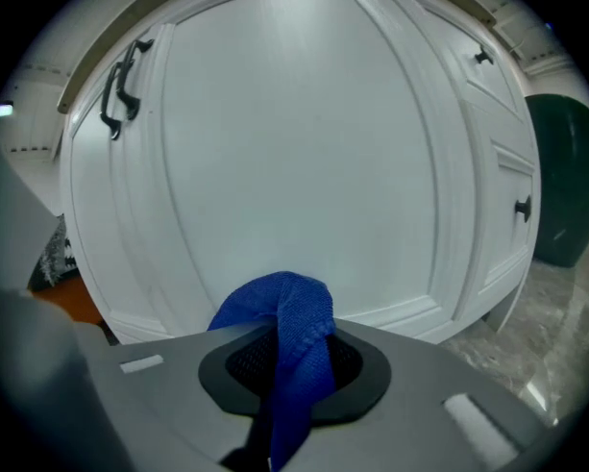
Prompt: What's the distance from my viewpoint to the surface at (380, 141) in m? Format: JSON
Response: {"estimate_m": 0.071}

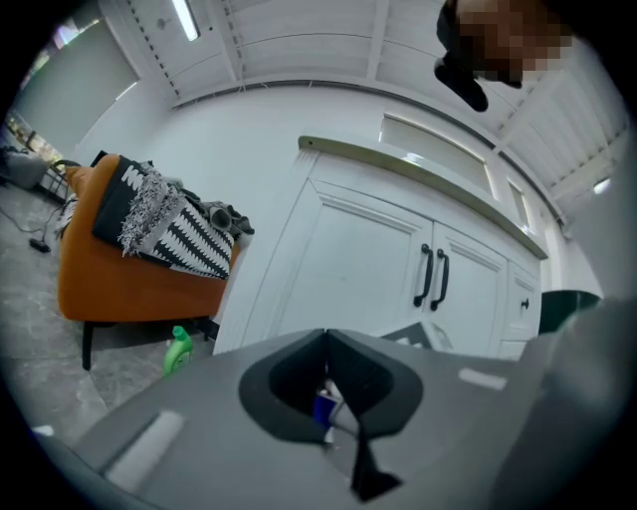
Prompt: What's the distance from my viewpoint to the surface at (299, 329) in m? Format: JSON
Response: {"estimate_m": 0.231}

